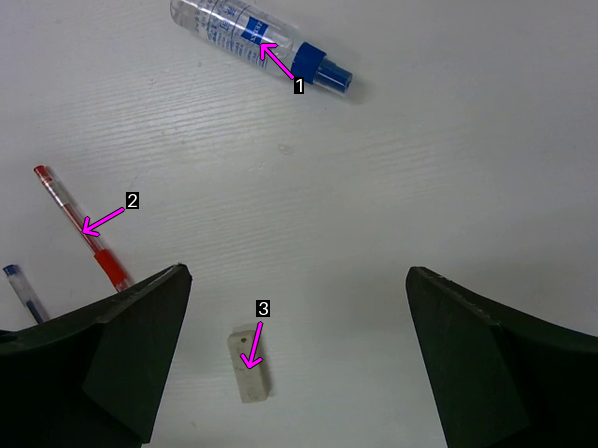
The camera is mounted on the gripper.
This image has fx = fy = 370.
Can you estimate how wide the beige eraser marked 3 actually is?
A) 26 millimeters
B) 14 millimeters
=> A
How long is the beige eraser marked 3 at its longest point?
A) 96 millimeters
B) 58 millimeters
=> B
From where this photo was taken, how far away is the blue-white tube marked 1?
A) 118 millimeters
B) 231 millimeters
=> B
